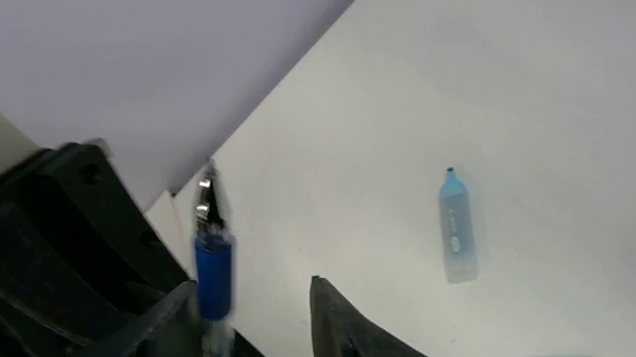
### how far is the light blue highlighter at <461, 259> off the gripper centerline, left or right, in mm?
153 millimeters right

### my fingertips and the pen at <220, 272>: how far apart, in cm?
~1.9 centimeters

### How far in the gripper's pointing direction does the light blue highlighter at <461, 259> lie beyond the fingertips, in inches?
~5.0 inches

